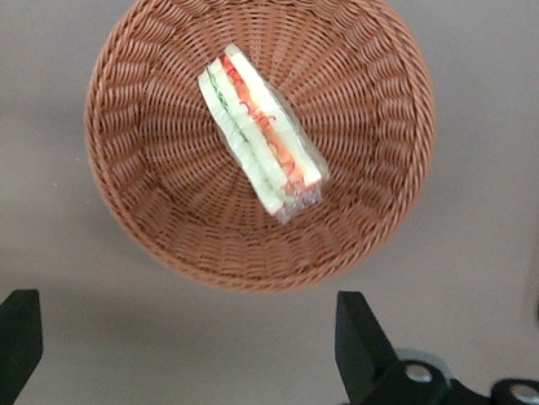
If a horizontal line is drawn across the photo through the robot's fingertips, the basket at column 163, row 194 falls above it.
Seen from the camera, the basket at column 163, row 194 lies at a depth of 480 millimetres.
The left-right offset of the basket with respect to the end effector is 49 millimetres left.
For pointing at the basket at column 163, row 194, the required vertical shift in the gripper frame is down.
